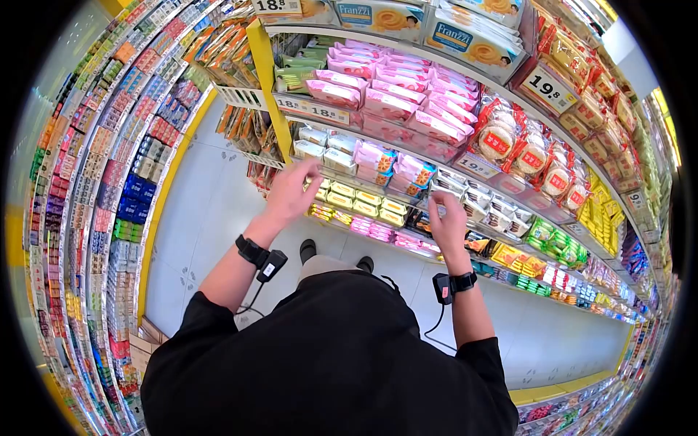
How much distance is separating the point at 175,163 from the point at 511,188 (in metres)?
2.504

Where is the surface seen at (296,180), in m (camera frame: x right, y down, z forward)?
(-0.091, -0.080, 0.398)

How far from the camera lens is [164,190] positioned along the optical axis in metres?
1.668

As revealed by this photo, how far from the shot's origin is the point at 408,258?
5.389ft

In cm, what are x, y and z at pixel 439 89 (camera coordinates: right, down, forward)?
(19.0, -27.3, 36.7)

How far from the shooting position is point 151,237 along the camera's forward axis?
5.341 ft

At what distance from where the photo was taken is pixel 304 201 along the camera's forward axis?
421 mm

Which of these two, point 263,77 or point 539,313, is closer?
point 263,77

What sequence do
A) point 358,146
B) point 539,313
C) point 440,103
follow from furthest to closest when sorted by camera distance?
point 539,313 → point 358,146 → point 440,103

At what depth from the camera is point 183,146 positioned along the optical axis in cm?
170.6

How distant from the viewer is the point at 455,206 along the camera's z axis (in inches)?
16.45

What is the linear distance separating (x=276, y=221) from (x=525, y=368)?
302.5 cm

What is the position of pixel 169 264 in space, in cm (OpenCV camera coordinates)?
(-175.1, 40.4, 167.3)

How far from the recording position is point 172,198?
5.662 feet

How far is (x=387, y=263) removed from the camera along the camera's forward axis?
160.5 cm

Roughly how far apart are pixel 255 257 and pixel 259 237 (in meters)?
0.038

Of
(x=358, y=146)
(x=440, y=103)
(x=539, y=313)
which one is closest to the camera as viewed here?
(x=440, y=103)

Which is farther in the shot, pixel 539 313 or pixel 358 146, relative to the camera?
pixel 539 313

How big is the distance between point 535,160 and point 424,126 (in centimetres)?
27.4

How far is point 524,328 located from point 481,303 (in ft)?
6.738

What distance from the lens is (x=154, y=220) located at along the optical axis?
1.641 metres

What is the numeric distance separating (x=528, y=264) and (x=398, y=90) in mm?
1084
